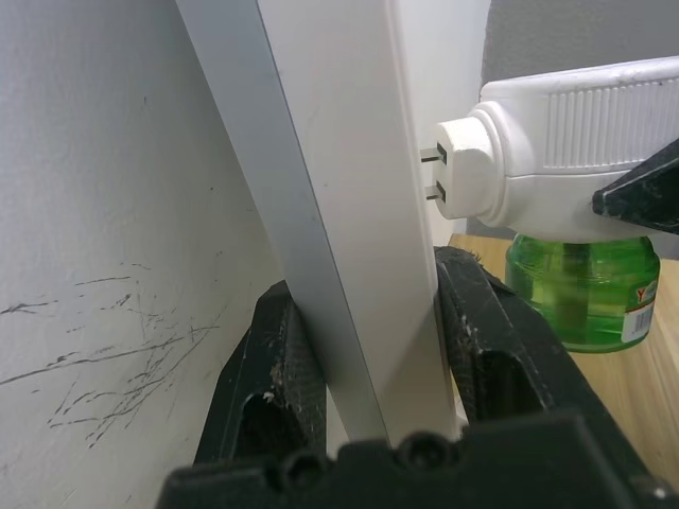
(1) Is the spot at column 387, row 126 less than 6 inches away from where the picture was taken? Answer yes or no.
Solution: Yes
(2) If you measured straight from the spot at column 387, row 126 to the spot at column 230, row 64 with a ruler, what would you get (inches)? A rough figure will do. Leave out the unit.
Solution: 1
(3) Tell me if the spot at column 272, row 209 is nearer to the camera than 4 inches. Answer yes or no.
Solution: Yes
(4) Can you estimate how far the spot at column 73, row 306 is from the spot at column 272, row 209 (inches)? A rough figure will do. Leave out the unit.
Solution: 2
